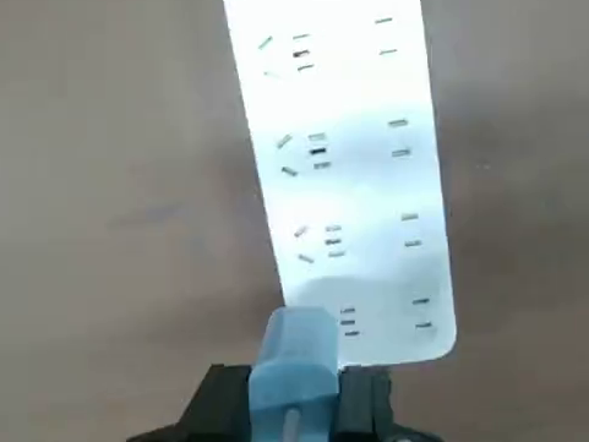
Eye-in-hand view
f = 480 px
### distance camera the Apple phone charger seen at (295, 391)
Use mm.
Its depth is about 131 mm.

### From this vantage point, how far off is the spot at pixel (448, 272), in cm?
Roughly 21.4 cm from the viewpoint.

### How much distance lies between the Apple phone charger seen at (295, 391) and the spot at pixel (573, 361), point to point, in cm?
Best guess: 18.5 cm.

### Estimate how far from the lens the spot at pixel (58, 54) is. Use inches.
Roughly 9.5 in from the viewpoint.

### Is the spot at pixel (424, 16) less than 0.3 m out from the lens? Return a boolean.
True

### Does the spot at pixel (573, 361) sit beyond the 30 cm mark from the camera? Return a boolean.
False

